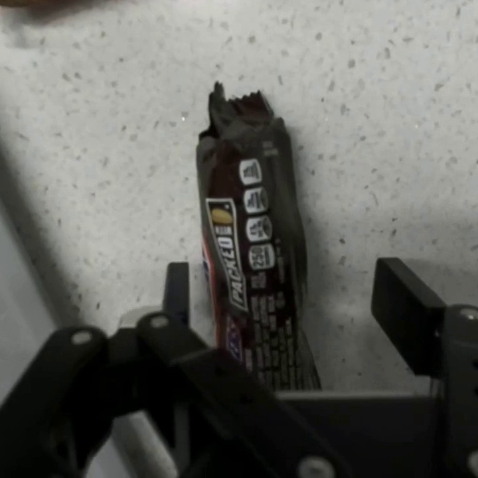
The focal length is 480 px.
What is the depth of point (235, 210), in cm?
14.3
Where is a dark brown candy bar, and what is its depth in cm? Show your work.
Pixel: (253, 236)
Edge pixels: (203, 242), (303, 232)
Span in pixels = √((303 - 203)² + (242 - 232)²) = 100 px
True span ≈ 3.2 cm
Distance from the camera = focal length × true span / span in pixels = 480 × 3.2 / 100 = 15.4 cm
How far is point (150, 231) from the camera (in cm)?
17.5
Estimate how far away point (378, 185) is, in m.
0.172
